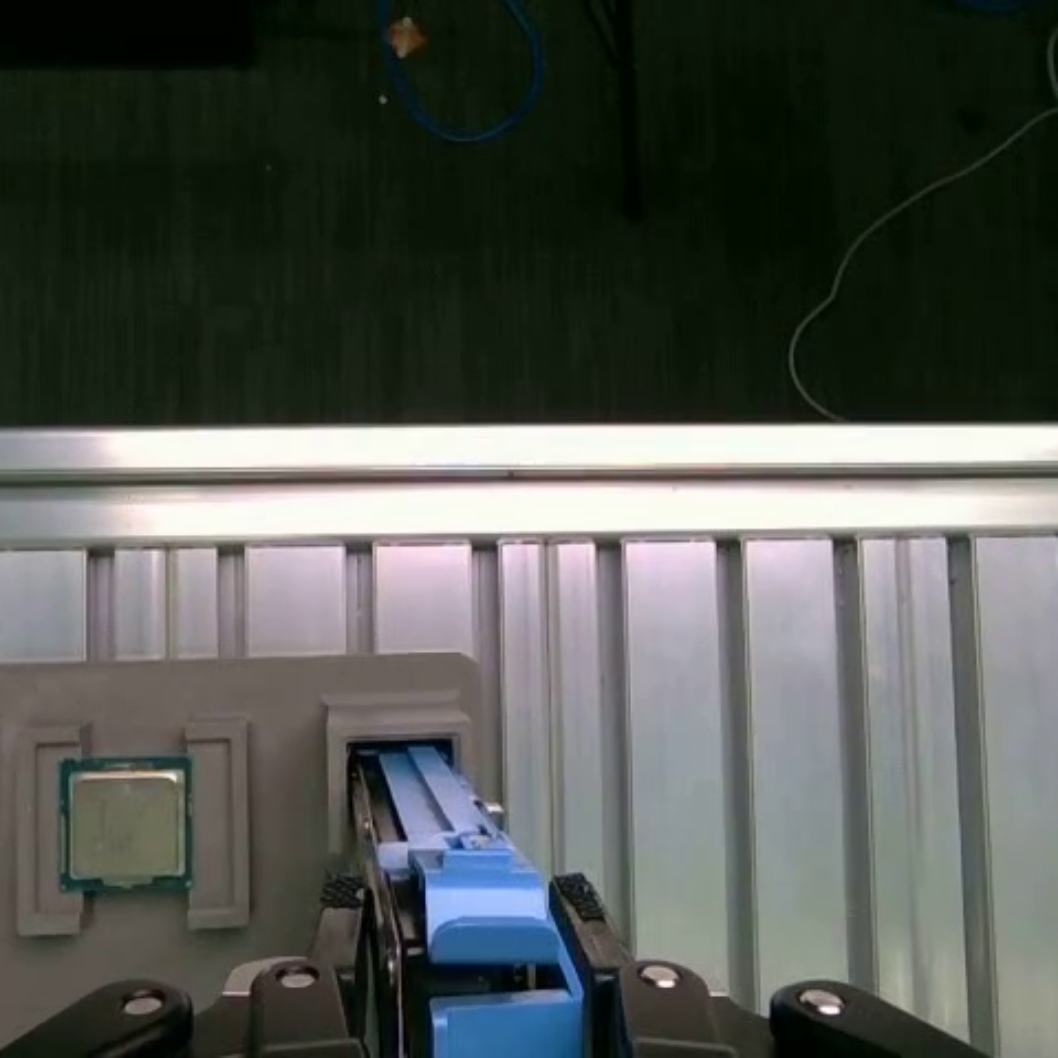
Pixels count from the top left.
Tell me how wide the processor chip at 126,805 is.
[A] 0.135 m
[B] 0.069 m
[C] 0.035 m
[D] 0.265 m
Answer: [C]
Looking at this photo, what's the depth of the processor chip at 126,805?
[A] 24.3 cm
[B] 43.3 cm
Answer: [A]
